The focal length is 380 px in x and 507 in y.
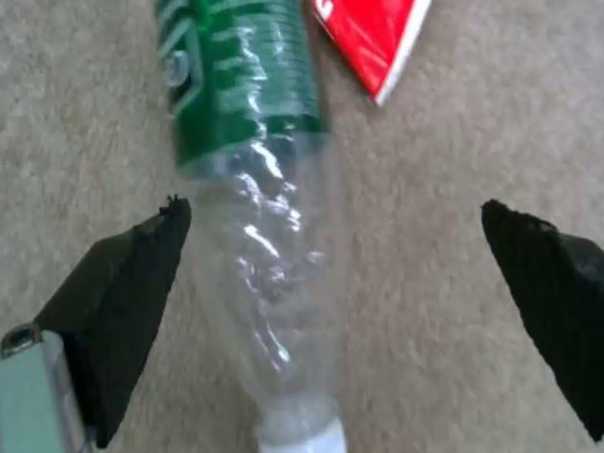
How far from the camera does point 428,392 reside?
188 mm

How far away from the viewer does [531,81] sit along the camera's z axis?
0.698ft

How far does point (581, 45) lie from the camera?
0.729ft

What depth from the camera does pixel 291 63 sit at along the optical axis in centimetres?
13.5

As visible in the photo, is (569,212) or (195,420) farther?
(569,212)

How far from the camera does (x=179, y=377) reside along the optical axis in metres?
0.17

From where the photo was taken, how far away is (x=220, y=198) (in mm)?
137

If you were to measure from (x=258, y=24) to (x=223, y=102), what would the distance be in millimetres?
24

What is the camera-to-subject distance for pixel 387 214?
18.9 cm

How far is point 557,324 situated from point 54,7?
8.13 inches

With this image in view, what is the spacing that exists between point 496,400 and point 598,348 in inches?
5.09

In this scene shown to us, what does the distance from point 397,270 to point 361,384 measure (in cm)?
4.5

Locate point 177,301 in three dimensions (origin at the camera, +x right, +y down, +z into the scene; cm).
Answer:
(-5.5, 2.4, 16.7)

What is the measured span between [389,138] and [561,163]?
0.11m

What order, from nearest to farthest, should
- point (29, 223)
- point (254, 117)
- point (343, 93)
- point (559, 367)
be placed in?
1. point (559, 367)
2. point (254, 117)
3. point (29, 223)
4. point (343, 93)

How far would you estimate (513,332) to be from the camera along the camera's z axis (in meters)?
0.20

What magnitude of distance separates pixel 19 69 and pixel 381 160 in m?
0.17

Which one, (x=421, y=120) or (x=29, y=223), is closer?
(x=29, y=223)

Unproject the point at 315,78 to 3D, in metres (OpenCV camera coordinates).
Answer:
(0.005, -0.043, 0.145)

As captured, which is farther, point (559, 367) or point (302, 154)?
point (302, 154)

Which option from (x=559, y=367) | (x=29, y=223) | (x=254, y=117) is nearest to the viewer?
(x=559, y=367)

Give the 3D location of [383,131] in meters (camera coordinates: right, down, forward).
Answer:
(0.042, -0.037, 0.192)

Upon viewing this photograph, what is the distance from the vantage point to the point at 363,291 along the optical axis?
0.18m
